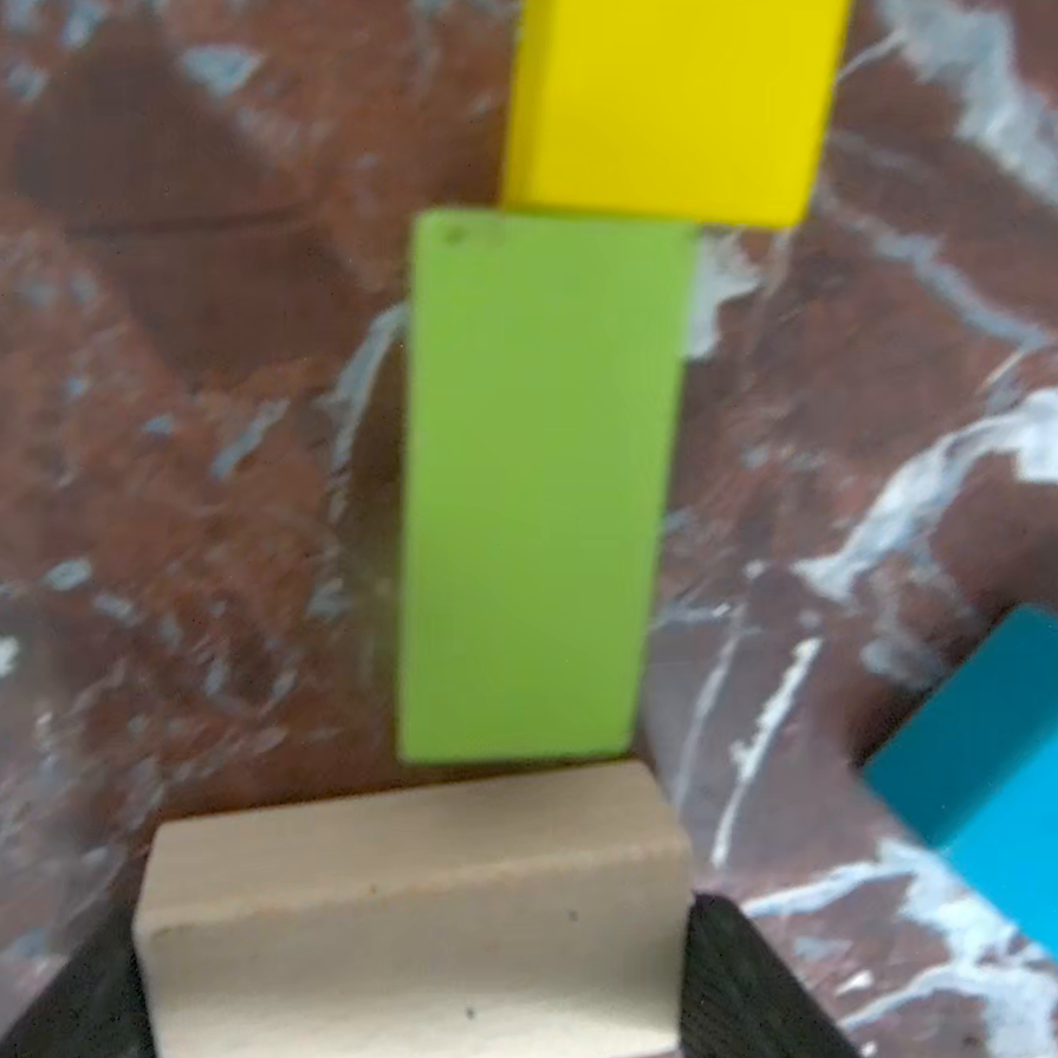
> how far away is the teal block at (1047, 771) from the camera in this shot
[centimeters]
9.0
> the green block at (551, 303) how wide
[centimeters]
2.5
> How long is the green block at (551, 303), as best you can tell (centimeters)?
4.9
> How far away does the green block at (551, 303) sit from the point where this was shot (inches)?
2.7
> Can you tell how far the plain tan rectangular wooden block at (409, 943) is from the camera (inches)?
3.3
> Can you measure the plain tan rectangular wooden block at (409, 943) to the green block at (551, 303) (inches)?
2.5
